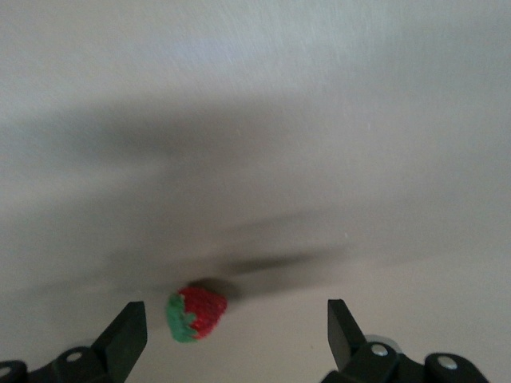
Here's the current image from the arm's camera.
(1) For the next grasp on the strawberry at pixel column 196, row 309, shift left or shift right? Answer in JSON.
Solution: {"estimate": "left"}
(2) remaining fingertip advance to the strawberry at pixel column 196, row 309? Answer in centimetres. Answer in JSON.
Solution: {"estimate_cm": 1.6}
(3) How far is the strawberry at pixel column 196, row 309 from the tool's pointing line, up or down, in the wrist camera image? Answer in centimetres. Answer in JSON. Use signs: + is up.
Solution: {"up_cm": -1.0}
